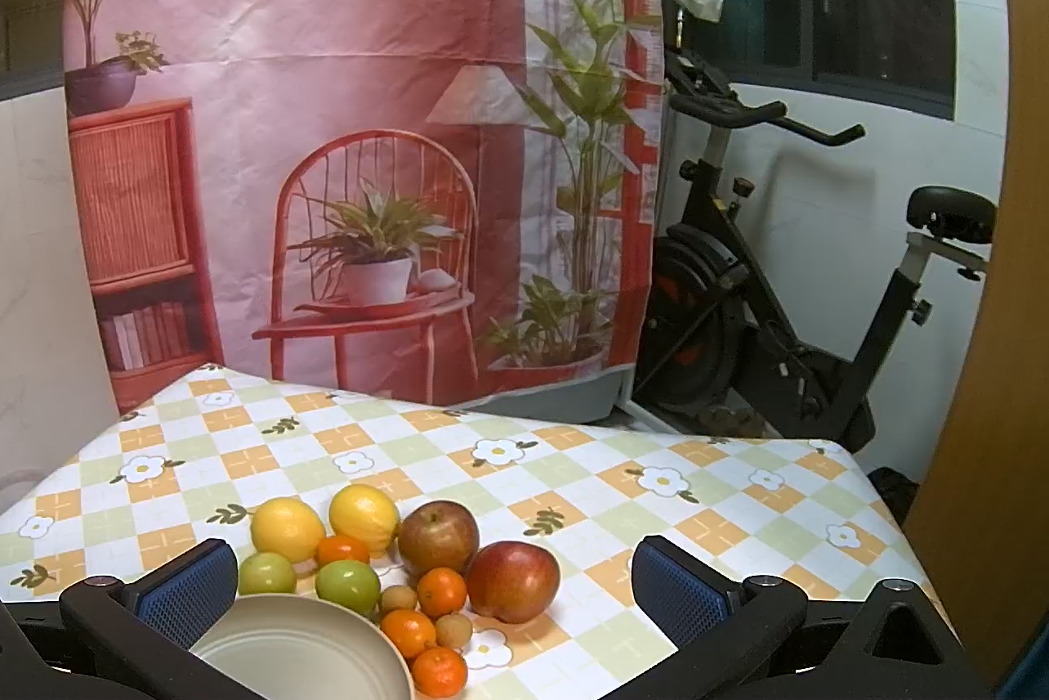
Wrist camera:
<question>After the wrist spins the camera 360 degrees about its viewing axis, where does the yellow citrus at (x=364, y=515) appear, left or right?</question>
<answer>left</answer>
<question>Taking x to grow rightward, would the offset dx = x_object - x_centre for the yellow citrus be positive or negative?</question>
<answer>negative</answer>
